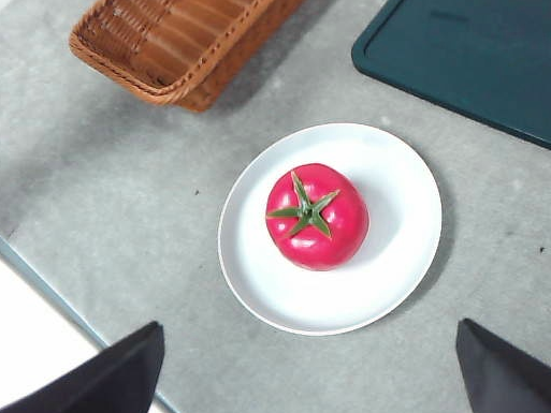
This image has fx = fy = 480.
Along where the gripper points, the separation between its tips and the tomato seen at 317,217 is 8.4 inches.
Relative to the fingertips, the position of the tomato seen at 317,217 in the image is higher.
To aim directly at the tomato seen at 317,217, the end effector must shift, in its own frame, down.
